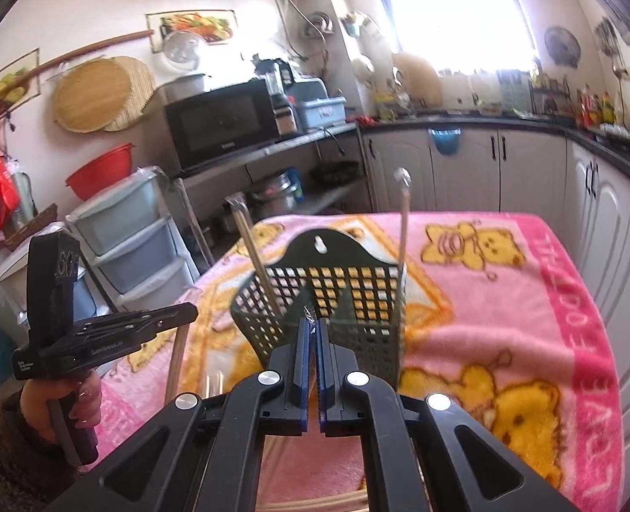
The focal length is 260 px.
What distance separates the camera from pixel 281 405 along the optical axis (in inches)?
2.82

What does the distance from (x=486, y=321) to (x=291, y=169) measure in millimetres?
1244

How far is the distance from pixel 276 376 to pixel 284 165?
5.320 ft

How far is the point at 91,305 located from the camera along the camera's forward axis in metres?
0.639

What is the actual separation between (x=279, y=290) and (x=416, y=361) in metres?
0.190

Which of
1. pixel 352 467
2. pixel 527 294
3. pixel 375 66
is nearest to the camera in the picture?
pixel 352 467

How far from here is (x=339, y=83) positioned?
1.621 meters

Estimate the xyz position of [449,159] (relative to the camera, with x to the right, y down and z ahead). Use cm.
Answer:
(74.8, -53.8, 125.7)

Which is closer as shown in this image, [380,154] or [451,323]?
[451,323]

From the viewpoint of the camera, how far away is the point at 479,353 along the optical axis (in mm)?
246

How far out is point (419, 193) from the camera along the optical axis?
4.932 ft

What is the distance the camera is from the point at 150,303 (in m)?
0.778

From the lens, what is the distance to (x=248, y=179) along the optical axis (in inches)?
54.82

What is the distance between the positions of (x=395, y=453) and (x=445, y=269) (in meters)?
0.412

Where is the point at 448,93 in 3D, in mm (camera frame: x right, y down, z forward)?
(971, -1184, 1457)

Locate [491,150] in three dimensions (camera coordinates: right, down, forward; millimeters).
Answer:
(923, -557, 1071)

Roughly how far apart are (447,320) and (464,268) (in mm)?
127

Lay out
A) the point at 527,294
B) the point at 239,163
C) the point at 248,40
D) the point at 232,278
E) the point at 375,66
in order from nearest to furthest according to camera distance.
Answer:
the point at 527,294
the point at 232,278
the point at 239,163
the point at 248,40
the point at 375,66

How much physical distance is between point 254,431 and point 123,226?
86.2 centimetres

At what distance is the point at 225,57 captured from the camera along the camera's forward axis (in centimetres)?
110.8

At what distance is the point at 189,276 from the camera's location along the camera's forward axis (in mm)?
904

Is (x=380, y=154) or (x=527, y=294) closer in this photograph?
(x=527, y=294)

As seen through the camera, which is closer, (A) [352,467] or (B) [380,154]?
(A) [352,467]
